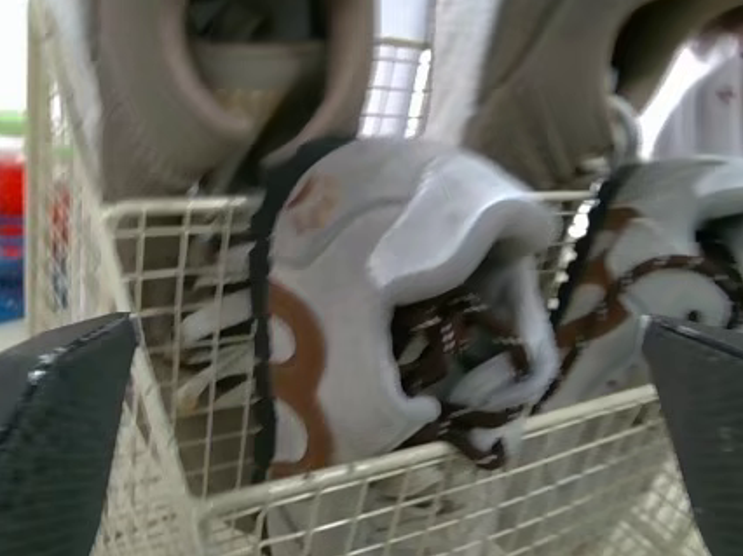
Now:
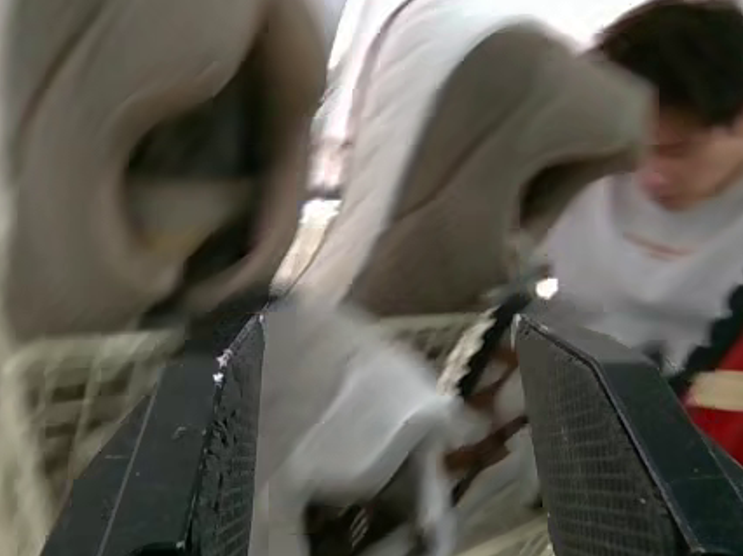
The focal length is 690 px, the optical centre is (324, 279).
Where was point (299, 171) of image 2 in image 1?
[363, 16]
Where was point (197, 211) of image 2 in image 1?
[267, 68]
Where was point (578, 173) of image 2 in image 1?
[672, 14]
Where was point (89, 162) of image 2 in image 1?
[151, 3]
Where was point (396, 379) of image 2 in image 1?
[477, 174]
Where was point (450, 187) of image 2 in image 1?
[535, 48]
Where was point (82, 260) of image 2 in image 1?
[158, 110]
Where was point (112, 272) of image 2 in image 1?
[187, 122]
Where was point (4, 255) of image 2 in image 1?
[91, 124]
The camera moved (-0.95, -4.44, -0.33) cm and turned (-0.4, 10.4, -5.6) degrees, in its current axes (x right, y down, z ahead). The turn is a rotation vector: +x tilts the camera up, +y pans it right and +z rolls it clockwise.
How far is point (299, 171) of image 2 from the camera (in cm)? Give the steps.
Match in image 1: (363, 16)
Lens distortion: small
Corrected for the turn = (363, 16) rotated by (0.4, -10.4, 5.6) degrees = (263, 9)
Shift in y = 9 - 171 = -162 px
Pixels from centre = 9 - 279 = -270 px
Depth = (focal length * move down - pixels from centre * move ahead) / shift = (690 * (-4.44) - (-270) * (-0.33)) / (-162) = (-3063.6 - 89.1) / (-162) = -3152.7 / (-162) = 19.5 cm
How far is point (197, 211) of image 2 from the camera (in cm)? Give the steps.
Match in image 1: (267, 68)
Lens distortion: small
Corrected for the turn = (267, 68) rotated by (0.4, -10.4, 5.6) degrees = (160, 45)
Shift in y = 45 - 211 = -166 px
Pixels from centre = 45 - 279 = -234 px
Depth = (focal length * move down - pixels from centre * move ahead) / shift = (690 * (-4.44) - (-234) * (-0.33)) / (-166) = (-3063.6 - 77.22) / (-166) = -3140.82 / (-166) = 18.9 cm
